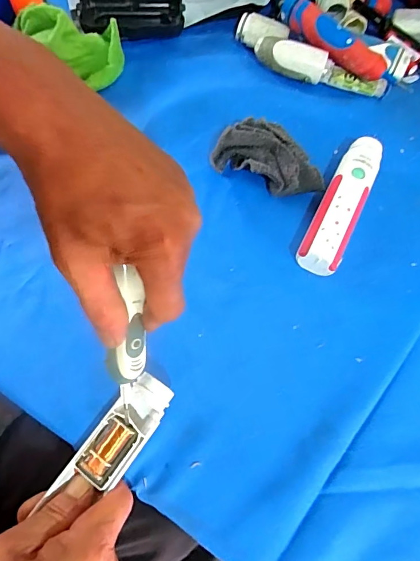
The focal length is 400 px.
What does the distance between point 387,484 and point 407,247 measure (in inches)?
8.12

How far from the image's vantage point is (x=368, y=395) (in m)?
0.317

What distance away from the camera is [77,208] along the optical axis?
188 mm

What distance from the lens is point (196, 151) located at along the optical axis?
400 millimetres

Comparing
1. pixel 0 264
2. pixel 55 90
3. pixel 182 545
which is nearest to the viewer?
pixel 55 90

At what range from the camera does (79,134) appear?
18.7cm

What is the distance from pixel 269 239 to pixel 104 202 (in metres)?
0.211

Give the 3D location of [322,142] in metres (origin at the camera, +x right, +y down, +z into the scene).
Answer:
(0.115, -0.141, 0.411)

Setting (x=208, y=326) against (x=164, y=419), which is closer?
(x=164, y=419)

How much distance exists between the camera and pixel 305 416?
30.8 cm

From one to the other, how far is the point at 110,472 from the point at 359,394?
198 millimetres

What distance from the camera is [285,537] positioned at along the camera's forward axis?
0.915 ft

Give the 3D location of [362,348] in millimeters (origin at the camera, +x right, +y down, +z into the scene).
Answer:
(128, 57, 335)

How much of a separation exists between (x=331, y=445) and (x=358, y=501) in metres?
0.042

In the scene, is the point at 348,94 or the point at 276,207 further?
the point at 348,94

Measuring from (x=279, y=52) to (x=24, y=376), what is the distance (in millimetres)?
397

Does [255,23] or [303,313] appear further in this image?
[255,23]

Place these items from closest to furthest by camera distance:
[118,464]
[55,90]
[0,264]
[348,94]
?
[55,90] → [118,464] → [0,264] → [348,94]

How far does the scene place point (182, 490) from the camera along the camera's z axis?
28.5cm

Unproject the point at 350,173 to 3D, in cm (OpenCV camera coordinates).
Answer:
(12.7, -9.6, 36.2)

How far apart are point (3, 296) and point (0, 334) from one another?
0.033 m

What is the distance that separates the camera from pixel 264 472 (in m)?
0.293

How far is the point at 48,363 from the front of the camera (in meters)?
0.312
